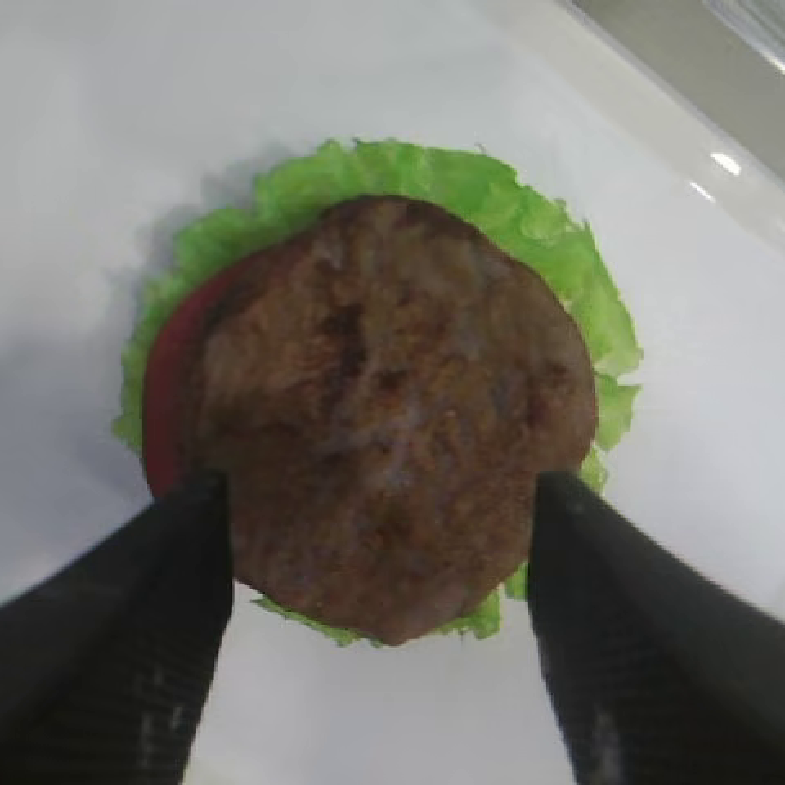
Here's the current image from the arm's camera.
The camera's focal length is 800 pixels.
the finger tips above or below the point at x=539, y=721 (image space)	Above.
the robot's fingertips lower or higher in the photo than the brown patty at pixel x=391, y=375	Lower.
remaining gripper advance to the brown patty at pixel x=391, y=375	5.0 cm.
